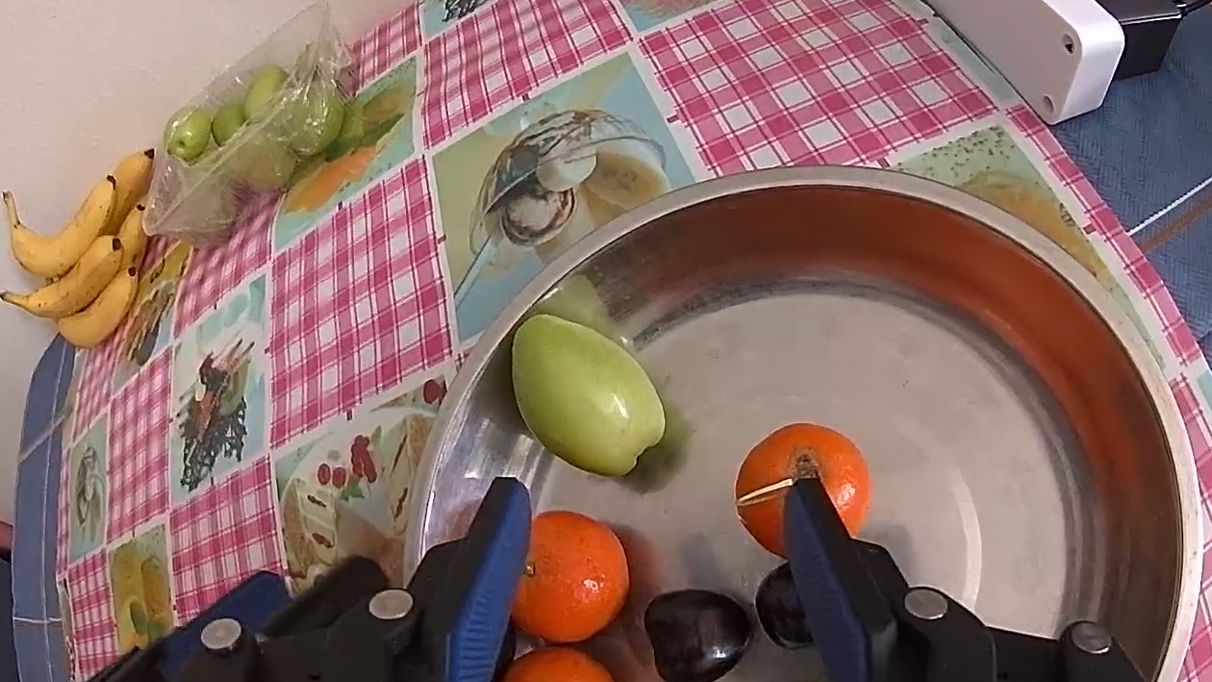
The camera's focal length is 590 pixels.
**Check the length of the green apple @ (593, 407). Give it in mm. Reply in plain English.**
Approximately 52 mm.

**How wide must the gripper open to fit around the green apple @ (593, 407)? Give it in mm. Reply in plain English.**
Around 36 mm, I'd say.

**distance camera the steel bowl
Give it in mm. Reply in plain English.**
Depth: 178 mm.

